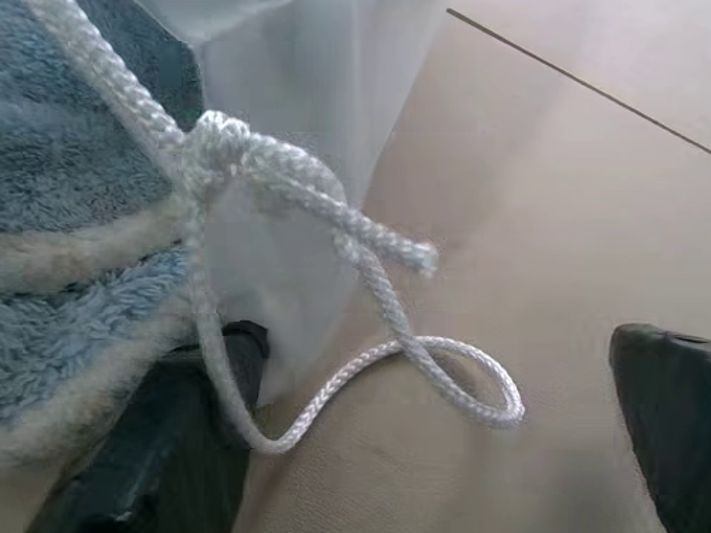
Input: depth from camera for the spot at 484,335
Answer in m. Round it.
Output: 0.11
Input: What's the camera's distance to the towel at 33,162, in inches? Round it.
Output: 3
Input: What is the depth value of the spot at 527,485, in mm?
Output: 96
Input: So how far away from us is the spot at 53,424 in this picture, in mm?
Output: 72
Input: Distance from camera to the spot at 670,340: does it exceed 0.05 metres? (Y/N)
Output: Y.
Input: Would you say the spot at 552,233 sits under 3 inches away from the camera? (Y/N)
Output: N.
